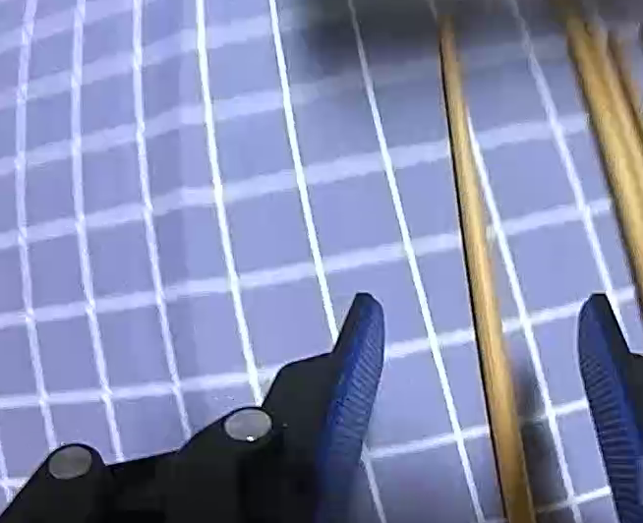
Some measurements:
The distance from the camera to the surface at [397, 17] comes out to 18.6 cm.
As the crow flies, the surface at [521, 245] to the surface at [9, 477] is 18.9 cm.
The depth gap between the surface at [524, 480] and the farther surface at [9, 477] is 2.7 cm.
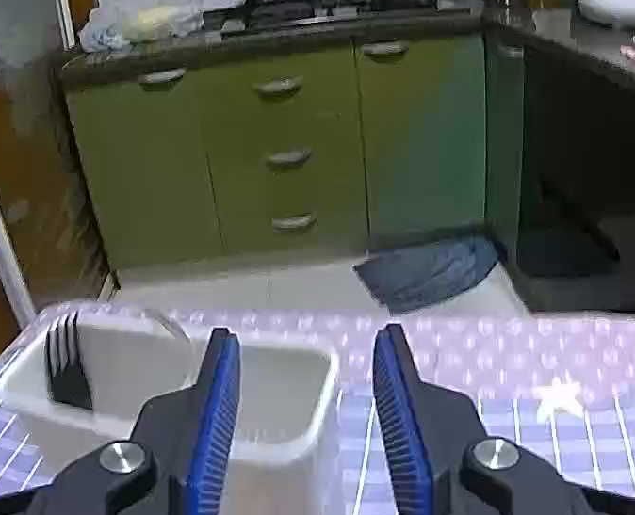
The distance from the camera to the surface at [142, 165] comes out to 172.3 cm.
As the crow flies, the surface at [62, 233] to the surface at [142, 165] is 33.3 cm.
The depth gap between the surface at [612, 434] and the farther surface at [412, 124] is 137.0 cm.
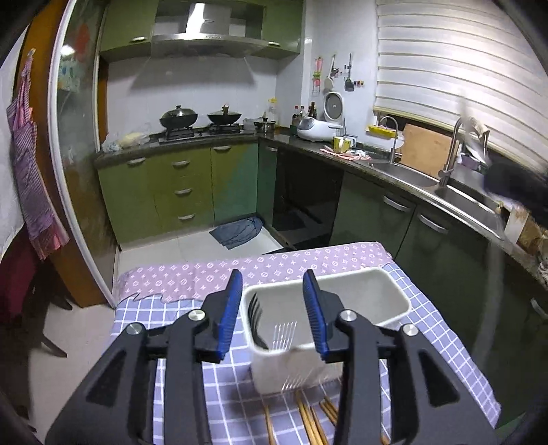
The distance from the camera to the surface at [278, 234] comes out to 170.5 cm.
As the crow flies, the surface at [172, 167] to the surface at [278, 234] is 97.7 cm.
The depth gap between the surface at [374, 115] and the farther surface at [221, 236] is 45.6 cm.
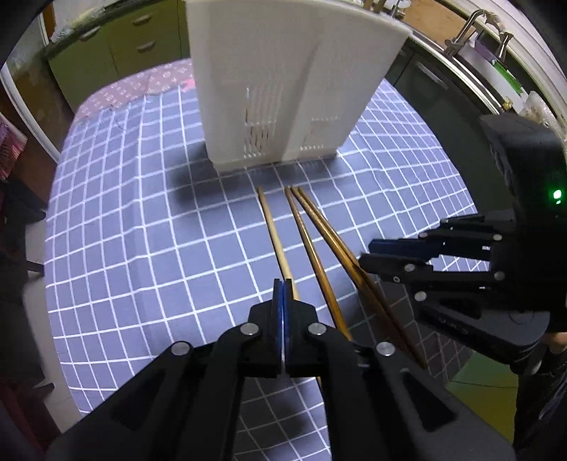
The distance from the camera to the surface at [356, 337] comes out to 16.4 cm.
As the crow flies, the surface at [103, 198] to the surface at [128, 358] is 15.7 cm.
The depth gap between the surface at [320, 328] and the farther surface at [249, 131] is 7.2 cm.
